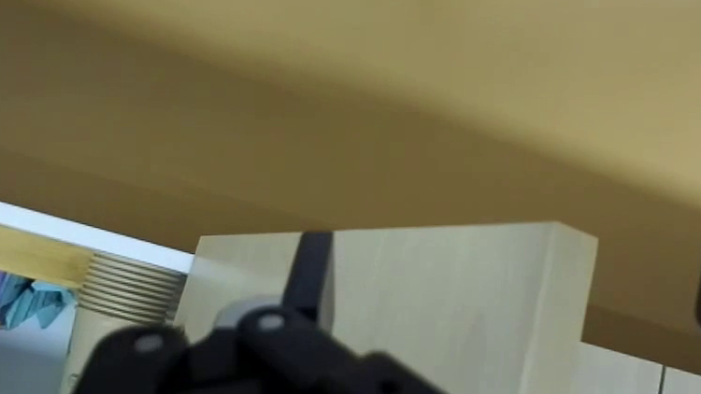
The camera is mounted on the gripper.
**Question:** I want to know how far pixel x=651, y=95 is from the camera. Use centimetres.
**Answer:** Approximately 105.4 cm.

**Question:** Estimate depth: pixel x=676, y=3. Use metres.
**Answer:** Approximately 1.097 m.

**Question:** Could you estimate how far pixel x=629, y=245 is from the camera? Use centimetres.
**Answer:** Approximately 100.4 cm.

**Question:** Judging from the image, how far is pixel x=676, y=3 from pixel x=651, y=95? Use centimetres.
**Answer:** Approximately 17.7 cm.

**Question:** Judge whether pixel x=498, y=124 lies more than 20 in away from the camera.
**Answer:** Yes.

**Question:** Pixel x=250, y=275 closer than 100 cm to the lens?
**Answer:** Yes.

